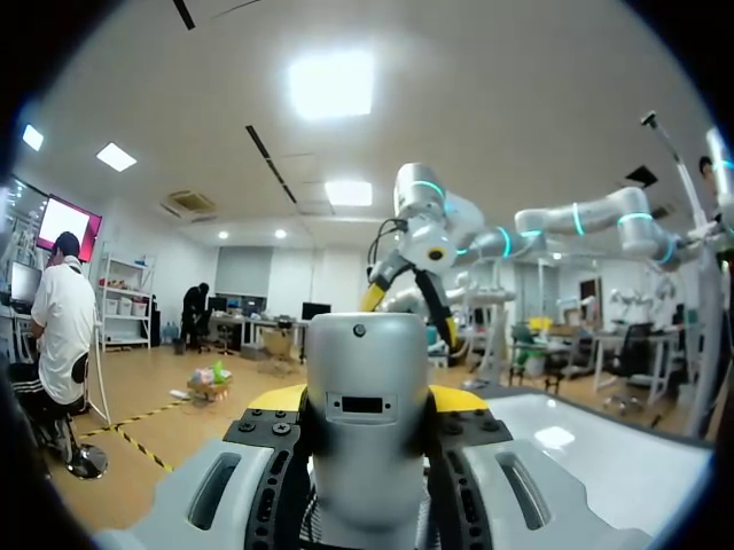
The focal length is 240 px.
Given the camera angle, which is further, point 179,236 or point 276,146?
point 179,236

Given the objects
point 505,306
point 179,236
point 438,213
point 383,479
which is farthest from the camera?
point 179,236

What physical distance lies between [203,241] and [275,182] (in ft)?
10.83

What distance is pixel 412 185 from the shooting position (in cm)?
44.4

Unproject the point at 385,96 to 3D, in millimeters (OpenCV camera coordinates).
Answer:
(104, -1507, 1528)

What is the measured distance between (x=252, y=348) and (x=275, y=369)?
773mm

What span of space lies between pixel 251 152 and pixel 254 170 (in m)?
0.37

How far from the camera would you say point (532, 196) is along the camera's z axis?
264.1cm

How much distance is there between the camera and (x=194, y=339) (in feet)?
12.53

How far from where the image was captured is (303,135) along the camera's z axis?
200.4cm

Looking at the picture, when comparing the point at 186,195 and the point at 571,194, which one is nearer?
the point at 571,194

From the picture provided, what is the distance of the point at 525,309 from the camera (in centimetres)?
415.9

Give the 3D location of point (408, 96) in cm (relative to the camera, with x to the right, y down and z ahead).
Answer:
(28.8, -150.2, 150.9)

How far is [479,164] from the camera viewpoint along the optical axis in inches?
89.33

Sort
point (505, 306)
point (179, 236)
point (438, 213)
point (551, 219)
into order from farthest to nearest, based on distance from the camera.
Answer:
point (179, 236) > point (505, 306) > point (551, 219) > point (438, 213)

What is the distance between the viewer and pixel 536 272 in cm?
421.8

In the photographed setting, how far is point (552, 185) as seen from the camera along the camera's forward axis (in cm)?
227.0

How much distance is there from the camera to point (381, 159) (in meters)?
2.42

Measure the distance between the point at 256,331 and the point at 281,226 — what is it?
2.25 m

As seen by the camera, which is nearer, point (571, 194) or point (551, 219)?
point (551, 219)

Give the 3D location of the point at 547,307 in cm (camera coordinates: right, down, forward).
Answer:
(357.5, 48.7, 403.3)

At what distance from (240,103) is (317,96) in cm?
72.7

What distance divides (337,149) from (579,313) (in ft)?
14.10
